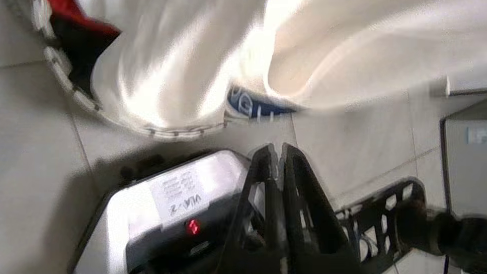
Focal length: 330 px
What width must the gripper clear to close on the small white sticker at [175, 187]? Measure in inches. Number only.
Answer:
3.6
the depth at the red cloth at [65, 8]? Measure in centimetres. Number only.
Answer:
46.9
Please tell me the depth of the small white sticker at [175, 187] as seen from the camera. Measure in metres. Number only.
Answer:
0.602
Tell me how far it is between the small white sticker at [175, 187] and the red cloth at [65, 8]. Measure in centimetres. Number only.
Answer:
32.4
